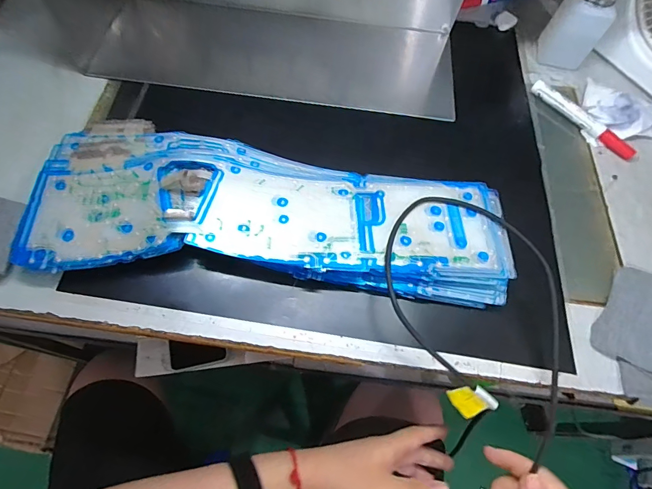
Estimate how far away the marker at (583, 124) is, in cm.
46.9
